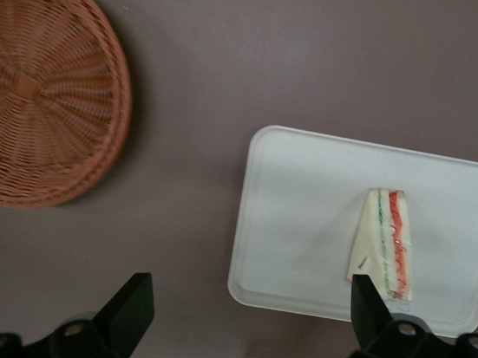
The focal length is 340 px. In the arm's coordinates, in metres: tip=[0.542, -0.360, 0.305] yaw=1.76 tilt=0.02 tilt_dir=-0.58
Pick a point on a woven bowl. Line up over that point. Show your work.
Woven bowl: at (64, 74)
Where the gripper would land: (272, 169)
Offset right in the picture: about -0.260 m
Offset up in the picture: about 0.127 m
Picture right, in the arm's axes = (cos(yaw), sin(yaw)) = (cos(1.76), sin(1.76)) = (-0.188, 0.982)
Picture up, in the arm's axes = (-sin(yaw), cos(yaw)) = (-0.982, -0.188)
Move = offset right * picture right + offset up * picture up = -0.260 * (-0.188, 0.982) + 0.127 * (-0.982, -0.188) = (-0.076, -0.279) m
Goal = tip + move = (0.542, -0.360) + (-0.076, -0.279) = (0.466, -0.639) m
Distance to move = sqrt((-0.076)^2 + (-0.279)^2) = 0.289 m
Lined up before the move (within 0.02 m)? 0.289 >= 0.02, so no
